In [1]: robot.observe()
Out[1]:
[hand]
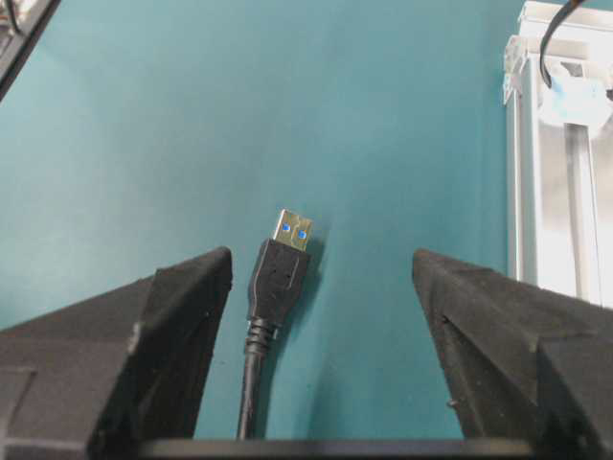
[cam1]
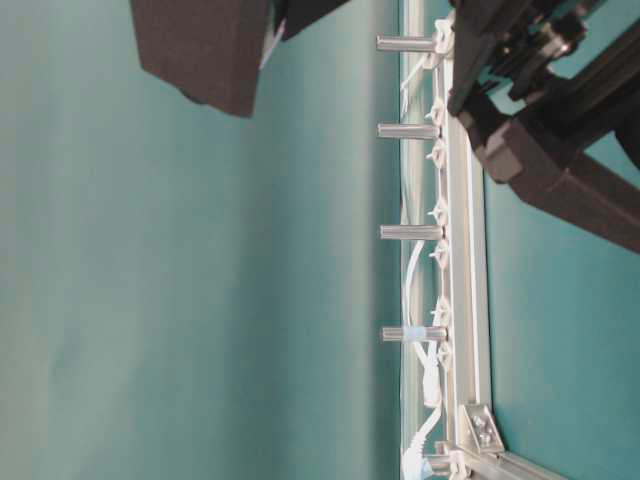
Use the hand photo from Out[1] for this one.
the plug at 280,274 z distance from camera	20.7 cm
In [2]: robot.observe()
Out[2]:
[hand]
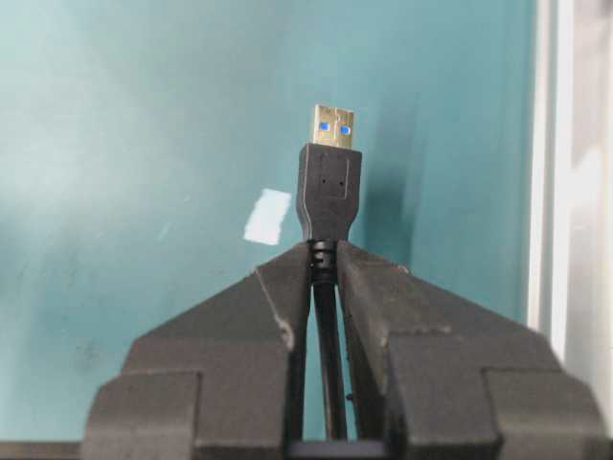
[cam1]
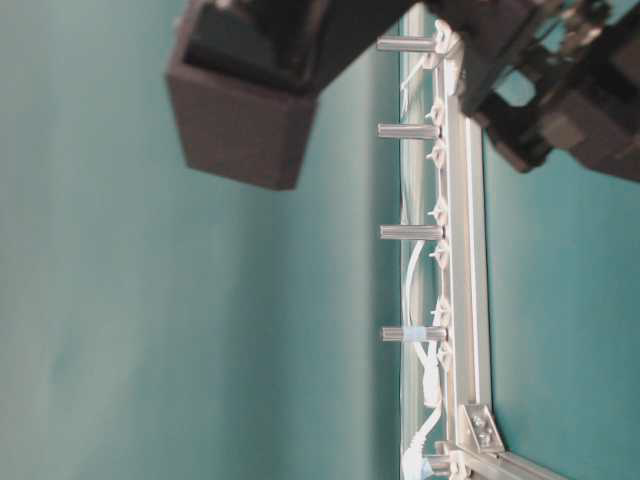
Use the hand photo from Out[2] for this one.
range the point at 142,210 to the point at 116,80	5.0 cm
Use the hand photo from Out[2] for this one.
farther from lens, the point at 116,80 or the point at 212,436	the point at 116,80
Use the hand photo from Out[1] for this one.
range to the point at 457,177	23.8 cm
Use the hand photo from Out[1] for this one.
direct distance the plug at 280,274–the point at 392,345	4.4 cm
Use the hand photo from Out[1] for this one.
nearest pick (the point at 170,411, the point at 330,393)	the point at 170,411
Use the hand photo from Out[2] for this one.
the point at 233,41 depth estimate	21.9 cm
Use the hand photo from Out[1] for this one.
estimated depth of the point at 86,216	22.8 cm
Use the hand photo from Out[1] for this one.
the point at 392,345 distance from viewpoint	20.6 cm
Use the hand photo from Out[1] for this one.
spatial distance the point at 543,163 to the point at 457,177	3.6 cm
